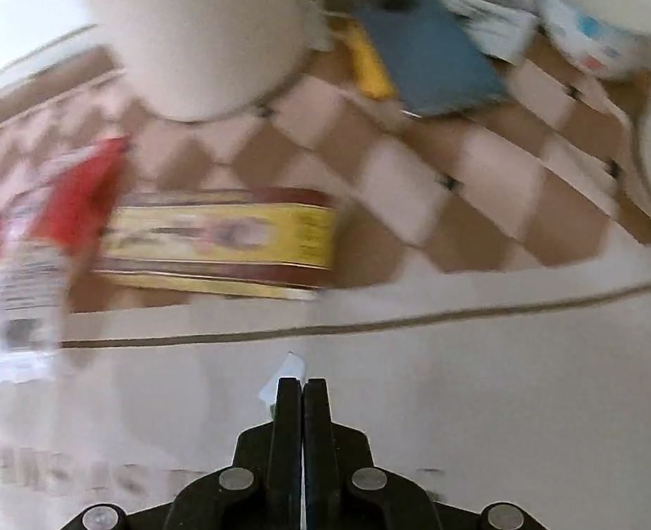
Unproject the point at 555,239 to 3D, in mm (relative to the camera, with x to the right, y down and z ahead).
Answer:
(132, -15, 226)

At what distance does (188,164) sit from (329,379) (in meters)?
0.19

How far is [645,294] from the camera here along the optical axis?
199 millimetres

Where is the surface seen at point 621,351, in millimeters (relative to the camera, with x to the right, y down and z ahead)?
(157, 44, 190)

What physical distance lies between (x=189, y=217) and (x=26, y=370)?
0.16m

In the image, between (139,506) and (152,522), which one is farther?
(139,506)

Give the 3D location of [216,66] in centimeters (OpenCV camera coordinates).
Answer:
(-7.3, -13.7, 27.5)

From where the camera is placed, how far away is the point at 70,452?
0.729 ft

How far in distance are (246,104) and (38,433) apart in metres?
0.28

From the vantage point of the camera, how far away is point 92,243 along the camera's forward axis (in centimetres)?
28.9

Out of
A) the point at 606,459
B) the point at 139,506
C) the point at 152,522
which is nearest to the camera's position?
the point at 152,522

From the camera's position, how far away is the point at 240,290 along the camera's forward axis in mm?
239

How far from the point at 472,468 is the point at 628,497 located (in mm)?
89

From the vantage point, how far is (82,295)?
0.891 ft

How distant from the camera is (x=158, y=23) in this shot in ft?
0.76

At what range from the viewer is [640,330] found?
0.628 ft

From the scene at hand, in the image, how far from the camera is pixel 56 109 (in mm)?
390

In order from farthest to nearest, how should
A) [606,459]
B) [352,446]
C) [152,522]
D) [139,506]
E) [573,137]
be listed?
[573,137] > [139,506] > [606,459] > [352,446] > [152,522]

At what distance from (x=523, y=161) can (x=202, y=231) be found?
203 millimetres

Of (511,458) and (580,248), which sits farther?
(580,248)

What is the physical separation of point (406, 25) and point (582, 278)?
0.23 m

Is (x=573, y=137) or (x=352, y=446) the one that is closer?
(x=352, y=446)

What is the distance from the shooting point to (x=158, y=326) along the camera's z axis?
0.25 m
